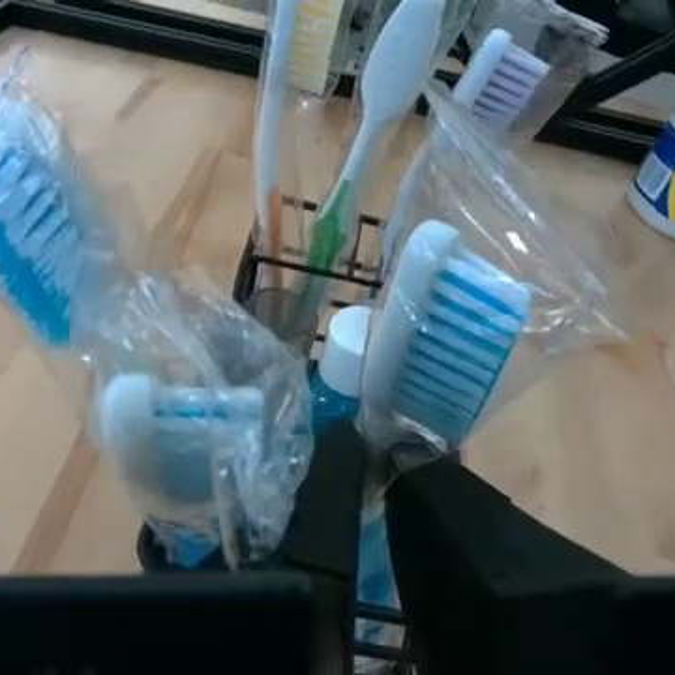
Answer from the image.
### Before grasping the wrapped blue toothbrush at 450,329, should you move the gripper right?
Yes

